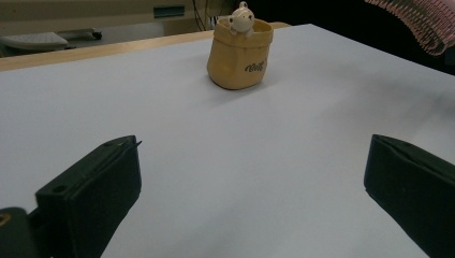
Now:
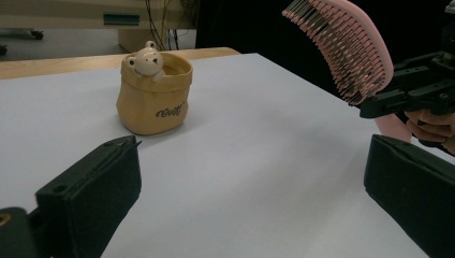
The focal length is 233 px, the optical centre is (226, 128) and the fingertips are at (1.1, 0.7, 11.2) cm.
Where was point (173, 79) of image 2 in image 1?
[260, 35]
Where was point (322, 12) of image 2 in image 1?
out of view
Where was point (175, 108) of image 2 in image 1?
[259, 63]
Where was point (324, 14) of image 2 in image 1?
out of view
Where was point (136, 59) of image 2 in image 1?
[234, 17]
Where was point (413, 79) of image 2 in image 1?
out of view
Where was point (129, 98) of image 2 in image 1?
[222, 56]
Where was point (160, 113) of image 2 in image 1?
[248, 68]
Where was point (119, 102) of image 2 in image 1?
[210, 63]
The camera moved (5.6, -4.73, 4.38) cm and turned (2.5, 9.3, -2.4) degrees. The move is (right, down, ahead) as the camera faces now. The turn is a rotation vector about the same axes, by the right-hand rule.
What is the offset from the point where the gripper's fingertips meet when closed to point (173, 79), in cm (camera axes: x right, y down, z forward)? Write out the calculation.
Same point in image 1: (260, 35)
Lens distortion: small
Corrected for the turn = (260, 35) rotated by (-2.5, -9.3, 2.4) degrees = (225, 48)
Shift in x = 225 - 173 = 52 px
Pixels from centre = 225 - 226 = -1 px
Depth = (focal length * move right - pixels from centre * move ahead) / shift = (233 * 5.6 - (-1) * 4.38) / 52 = (1304.8 - (-4.38)) / 52 = 1309.18 / 52 = 25.2 cm
Right of the camera = (x - centre x) * depth / focal length = (173 - 226) * 25.2 / 233 = -5.7 cm
Down from the camera = (y - centre y) * depth / focal length = (79 - 128) * 25.2 / 233 = -5.3 cm
Offset = (right, down, depth) - fingertips = (-5.7, -5.3, 25.2) - (1.1, 0.7, 11.2) = (-6.8, -6.0, 14.0) cm
Between the fingers? no
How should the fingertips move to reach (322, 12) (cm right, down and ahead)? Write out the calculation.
Same point in image 1: out of view, so can't triangulate
Estimated depth ≈ 18.0 cm
Right of the camera ≈ 7.5 cm
Down from the camera ≈ -9.1 cm
Offset = (right, down, depth) - fingertips = (7.5, -9.1, 18.0) - (1.1, 0.7, 11.2) = (6.4, -9.8, 6.8) cm
Between the fingers? no
